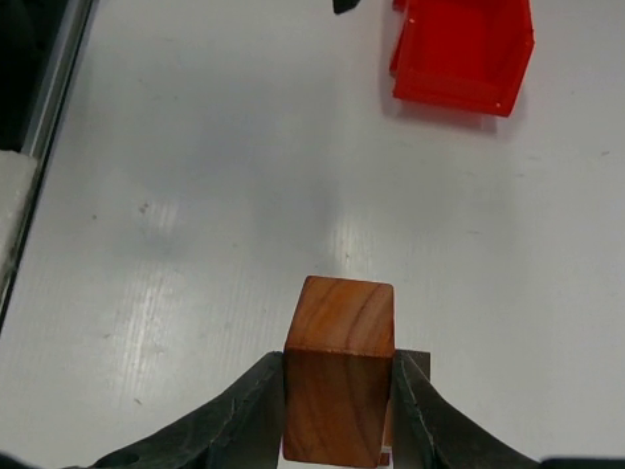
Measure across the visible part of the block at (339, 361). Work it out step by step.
Real span ≈ 5.7 cm
Edge pixels: (333, 463), (344, 280)
Span in pixels = sqrt((344 - 333)^2 + (463 - 280)^2) = 183 px
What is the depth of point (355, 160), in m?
0.497
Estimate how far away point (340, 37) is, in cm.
54.3
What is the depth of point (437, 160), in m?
0.514
